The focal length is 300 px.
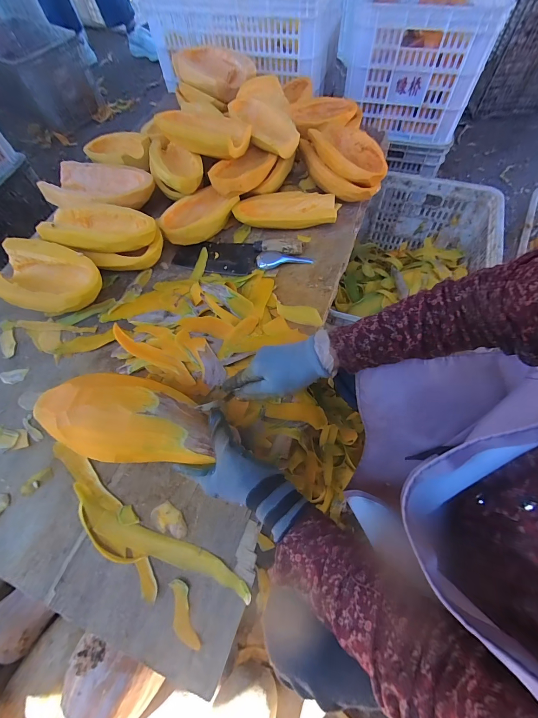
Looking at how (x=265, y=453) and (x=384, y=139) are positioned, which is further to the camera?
(x=384, y=139)

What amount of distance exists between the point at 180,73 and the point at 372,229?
701mm

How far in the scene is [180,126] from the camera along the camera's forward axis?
2.046 ft

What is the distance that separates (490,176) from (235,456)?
1532 millimetres

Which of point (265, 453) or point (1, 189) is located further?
point (1, 189)

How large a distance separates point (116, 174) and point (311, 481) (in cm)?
85.4

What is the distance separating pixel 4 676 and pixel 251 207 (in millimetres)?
981

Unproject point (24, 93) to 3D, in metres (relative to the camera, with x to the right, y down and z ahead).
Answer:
(-1.145, -1.243, 1.426)

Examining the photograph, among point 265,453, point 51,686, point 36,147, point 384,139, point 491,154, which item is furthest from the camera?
point 36,147

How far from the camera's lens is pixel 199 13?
2.812 feet

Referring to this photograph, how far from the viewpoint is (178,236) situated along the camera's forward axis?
0.603m

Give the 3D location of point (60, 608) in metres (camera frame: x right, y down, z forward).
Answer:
(-0.261, 0.311, 0.381)

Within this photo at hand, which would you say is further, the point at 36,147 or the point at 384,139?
the point at 36,147

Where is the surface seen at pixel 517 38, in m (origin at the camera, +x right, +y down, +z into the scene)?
(0.972, -1.254, 1.192)

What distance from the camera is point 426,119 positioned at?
882 mm

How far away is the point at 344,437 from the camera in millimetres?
705

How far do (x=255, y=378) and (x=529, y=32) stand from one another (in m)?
1.832

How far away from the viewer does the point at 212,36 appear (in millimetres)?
878

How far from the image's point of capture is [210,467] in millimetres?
384

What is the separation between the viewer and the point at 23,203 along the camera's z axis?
1033mm

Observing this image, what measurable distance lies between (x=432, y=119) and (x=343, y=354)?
0.939 meters

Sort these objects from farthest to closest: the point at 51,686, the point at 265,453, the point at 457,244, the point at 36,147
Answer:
the point at 36,147 → the point at 457,244 → the point at 51,686 → the point at 265,453

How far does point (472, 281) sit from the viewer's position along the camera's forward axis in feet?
1.083
